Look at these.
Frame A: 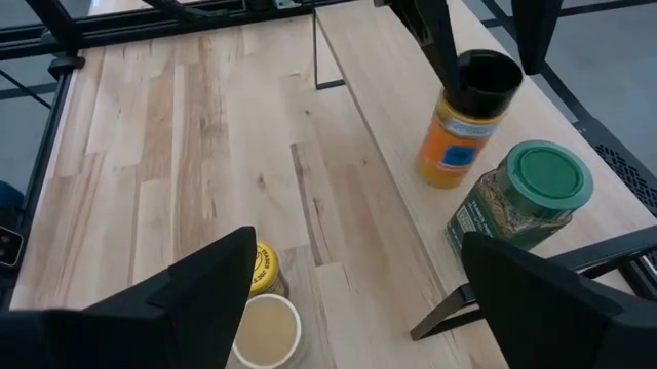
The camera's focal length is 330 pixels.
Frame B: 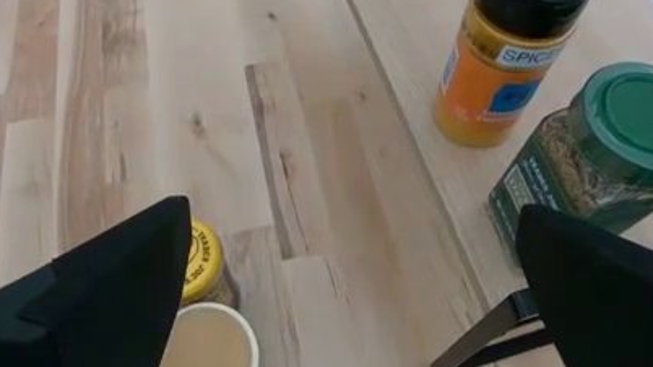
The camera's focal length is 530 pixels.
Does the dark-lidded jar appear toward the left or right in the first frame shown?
Right.
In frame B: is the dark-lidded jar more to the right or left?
Right.
